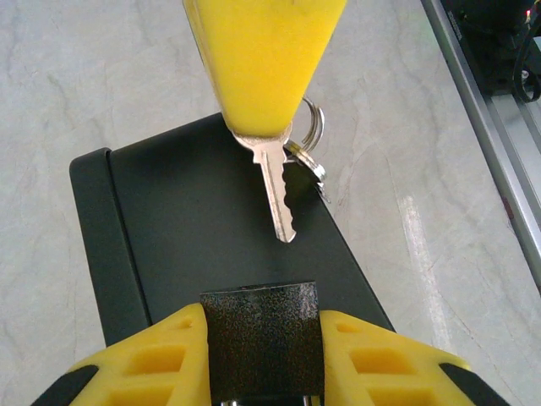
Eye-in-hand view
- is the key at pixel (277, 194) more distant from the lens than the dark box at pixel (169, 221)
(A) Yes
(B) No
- (B) No
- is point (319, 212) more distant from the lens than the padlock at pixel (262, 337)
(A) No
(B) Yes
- (B) Yes
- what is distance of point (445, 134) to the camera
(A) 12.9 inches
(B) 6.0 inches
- (A) 12.9 inches
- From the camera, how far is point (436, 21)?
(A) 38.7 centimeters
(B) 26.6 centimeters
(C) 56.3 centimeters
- (A) 38.7 centimeters
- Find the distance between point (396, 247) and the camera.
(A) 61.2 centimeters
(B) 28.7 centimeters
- (B) 28.7 centimeters
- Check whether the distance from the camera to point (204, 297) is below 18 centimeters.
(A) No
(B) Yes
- (B) Yes
